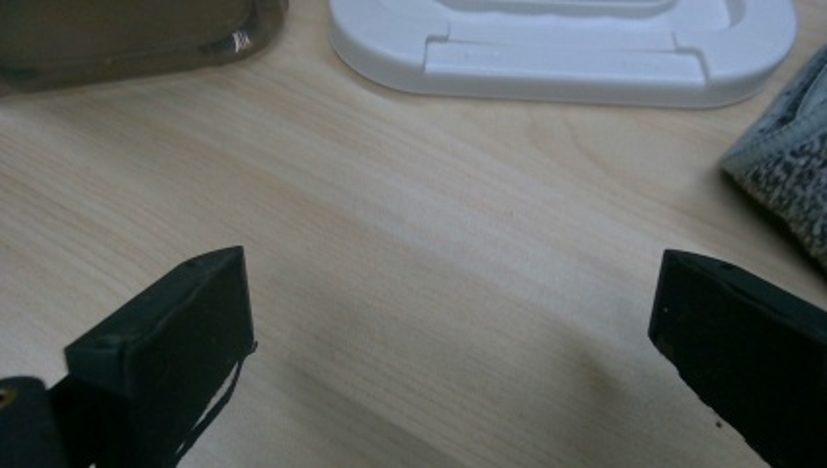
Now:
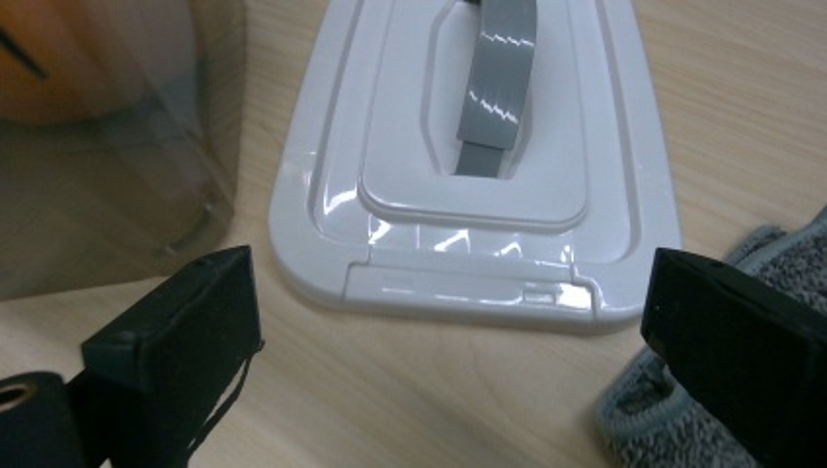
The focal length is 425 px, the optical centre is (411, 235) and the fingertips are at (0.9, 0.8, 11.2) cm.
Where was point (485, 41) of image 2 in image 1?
out of view
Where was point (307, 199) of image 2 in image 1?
out of view
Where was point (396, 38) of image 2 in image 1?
out of view
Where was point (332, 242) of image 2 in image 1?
[404, 16]
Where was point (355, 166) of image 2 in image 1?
out of view
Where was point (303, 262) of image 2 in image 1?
[374, 35]
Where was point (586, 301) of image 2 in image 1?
[694, 68]
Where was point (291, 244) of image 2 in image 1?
[358, 20]
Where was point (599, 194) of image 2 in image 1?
out of view
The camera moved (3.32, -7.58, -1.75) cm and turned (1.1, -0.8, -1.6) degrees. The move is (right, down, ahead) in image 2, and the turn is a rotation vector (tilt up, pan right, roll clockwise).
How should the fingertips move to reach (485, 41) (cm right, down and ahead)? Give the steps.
In image 1: out of view, so can't triangulate
Depth by eye: about 17.3 cm
Right of the camera = (x - centre x) * depth / focal length = (485 - 411) * 17.3 / 425 = 3.0 cm
Down from the camera = (y - centre y) * depth / focal length = (41 - 235) * 17.3 / 425 = -7.9 cm
From the fingertips = (right, down, depth) - fingertips = (3.0, -7.9, 17.3) - (0.9, 0.8, 11.2) = (2.1, -8.7, 6.1) cm
If I closed now, would that point be between the fingertips? no
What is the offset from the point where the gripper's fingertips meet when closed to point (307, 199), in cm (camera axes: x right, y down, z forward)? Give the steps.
In image 1: out of view, so can't triangulate
Depth by eye: about 17.5 cm
Right of the camera = (x - centre x) * depth / focal length = (307 - 411) * 17.5 / 425 = -4.3 cm
Down from the camera = (y - centre y) * depth / focal length = (199 - 235) * 17.5 / 425 = -1.5 cm
From the fingertips = (right, down, depth) - fingertips = (-4.3, -1.5, 17.5) - (0.9, 0.8, 11.2) = (-5.2, -2.3, 6.3) cm
If I closed now, would that point be between the fingertips? no
